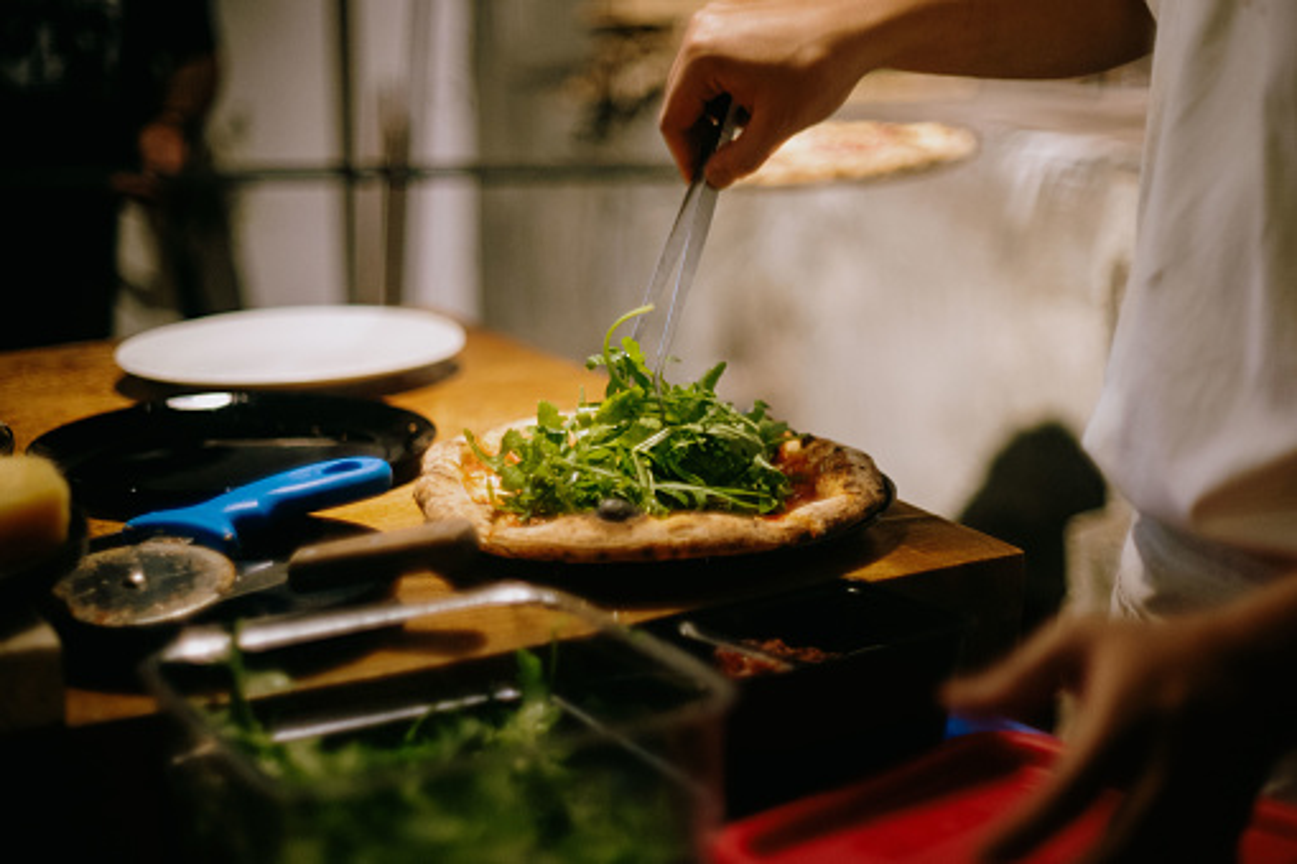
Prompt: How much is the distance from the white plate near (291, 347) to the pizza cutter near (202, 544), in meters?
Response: about 0.640 meters

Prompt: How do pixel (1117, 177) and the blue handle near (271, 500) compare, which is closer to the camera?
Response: the blue handle near (271, 500)

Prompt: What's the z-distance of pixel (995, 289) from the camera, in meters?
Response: about 2.229 meters

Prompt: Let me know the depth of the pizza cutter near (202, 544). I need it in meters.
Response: about 1.023 meters

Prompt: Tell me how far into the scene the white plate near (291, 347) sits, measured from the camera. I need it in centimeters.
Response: about 164.3 centimeters

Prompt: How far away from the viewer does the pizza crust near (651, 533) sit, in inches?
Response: about 41.3 inches

